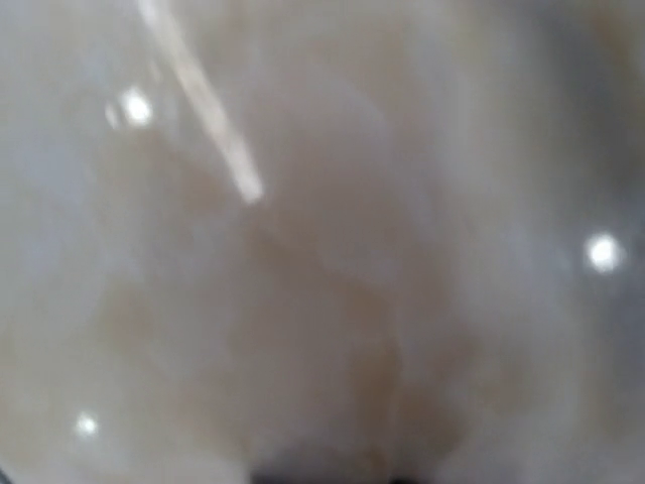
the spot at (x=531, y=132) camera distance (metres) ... 0.06
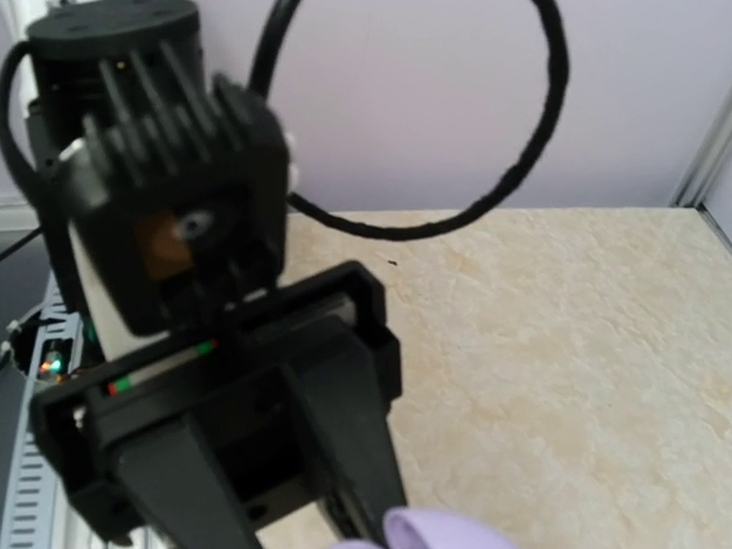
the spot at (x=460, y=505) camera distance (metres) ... 0.45
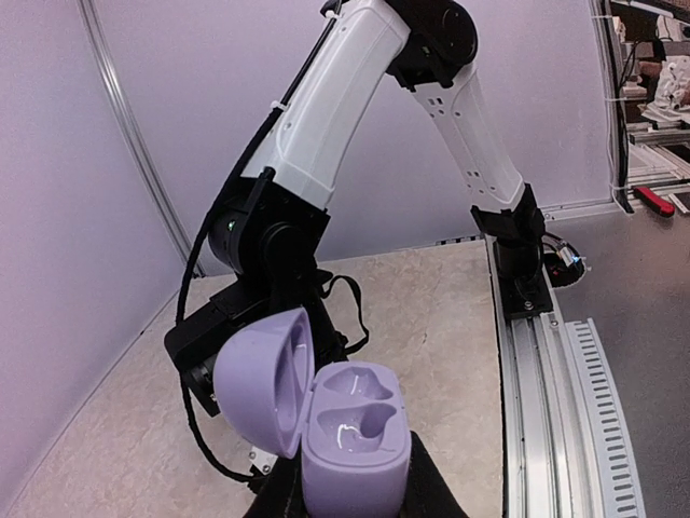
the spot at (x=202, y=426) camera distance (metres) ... 0.47
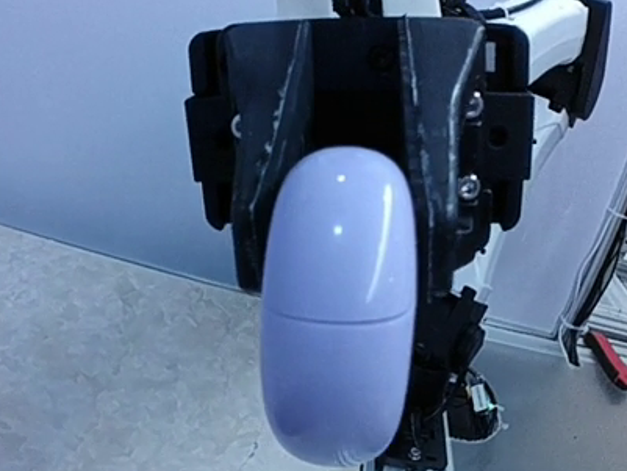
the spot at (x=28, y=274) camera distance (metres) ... 0.61
